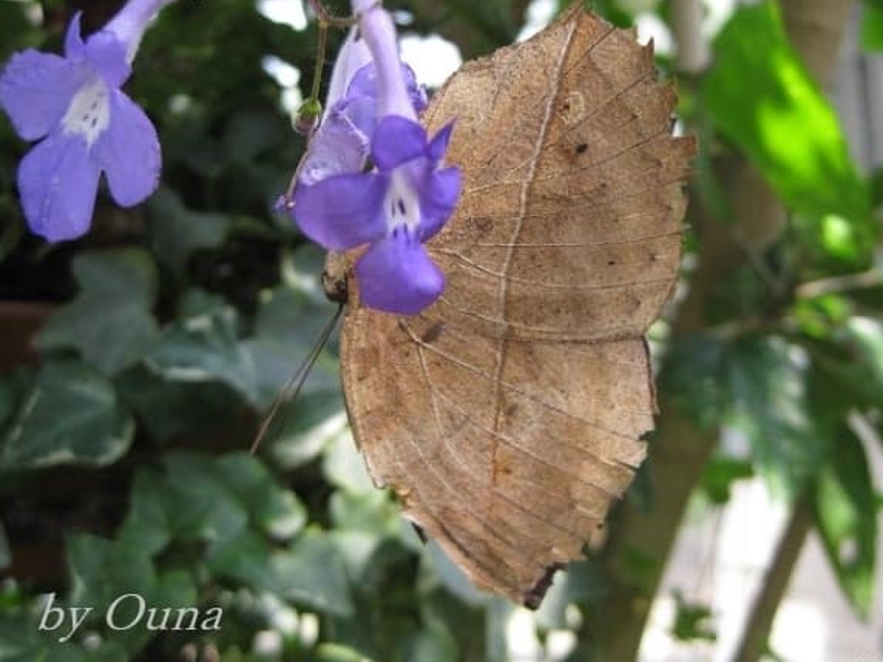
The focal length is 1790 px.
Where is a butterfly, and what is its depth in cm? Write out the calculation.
Position in the image: (530, 306)
Edges: (470, 574), (595, 14)
Apparent size = √((595 - 470)² + (574 - 14)²) = 574 px
Actual size ≈ 6.1 cm
Distance from the camera = focal length × actual size / apparent size = 1790 × 6.1 / 574 = 19.0 cm
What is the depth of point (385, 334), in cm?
18.6
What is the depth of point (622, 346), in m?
0.19
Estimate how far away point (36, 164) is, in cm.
17.9
